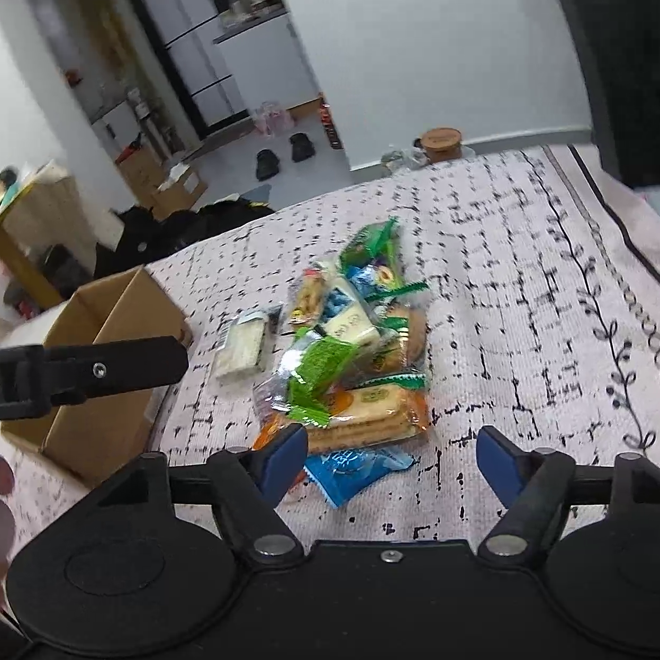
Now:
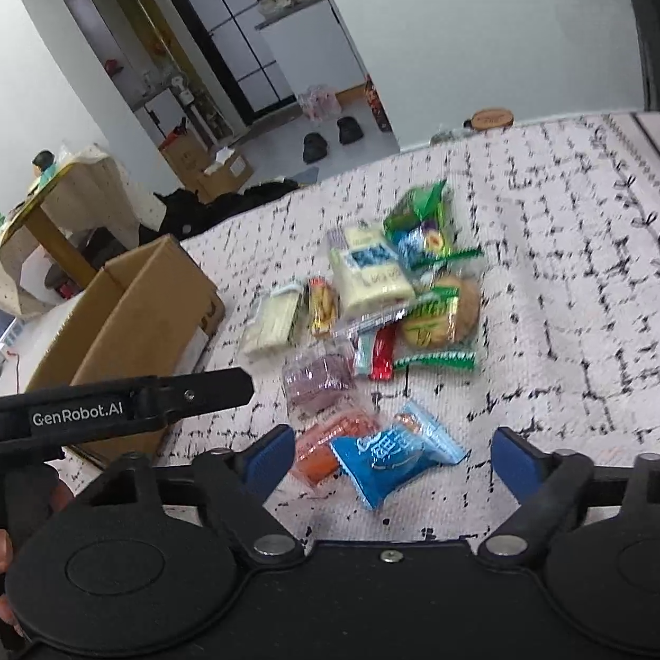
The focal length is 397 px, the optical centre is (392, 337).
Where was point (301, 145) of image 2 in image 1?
[254, 161]
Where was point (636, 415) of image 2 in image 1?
[560, 423]
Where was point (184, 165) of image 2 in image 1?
[139, 181]
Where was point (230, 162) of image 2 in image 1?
[184, 178]
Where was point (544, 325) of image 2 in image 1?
[479, 350]
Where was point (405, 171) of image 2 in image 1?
[357, 204]
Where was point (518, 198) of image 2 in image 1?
[460, 232]
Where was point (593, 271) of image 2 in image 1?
[524, 300]
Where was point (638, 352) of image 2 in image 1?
[561, 370]
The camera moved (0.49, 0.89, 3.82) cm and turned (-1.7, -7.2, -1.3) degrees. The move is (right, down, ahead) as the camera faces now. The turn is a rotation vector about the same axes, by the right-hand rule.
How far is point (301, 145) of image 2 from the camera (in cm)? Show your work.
Match in image 1: (254, 161)
Lens distortion: too large to triangulate
Depth by eye ≈ 195.9 cm
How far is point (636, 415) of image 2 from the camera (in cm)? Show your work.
Match in image 1: (560, 423)
Lens distortion: too large to triangulate
Depth by eye ≈ 16.4 cm
